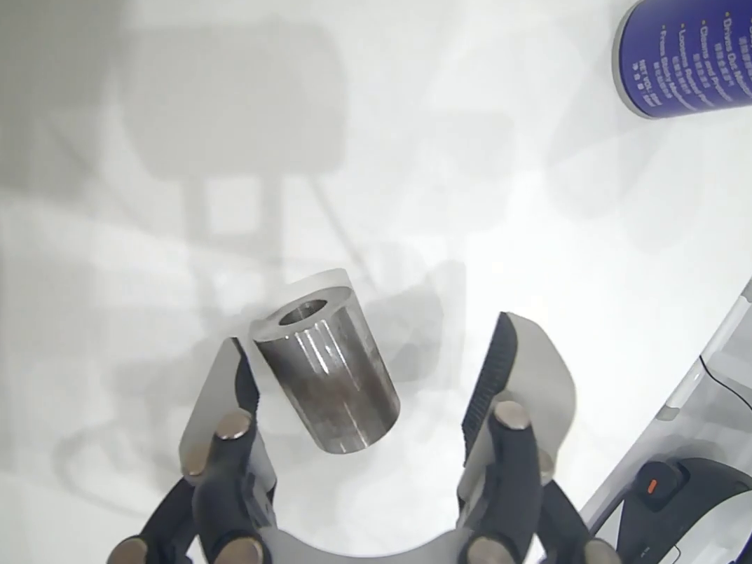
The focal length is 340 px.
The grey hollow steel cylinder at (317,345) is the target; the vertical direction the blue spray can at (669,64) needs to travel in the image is down.
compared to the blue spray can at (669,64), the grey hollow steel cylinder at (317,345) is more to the left in this shot.
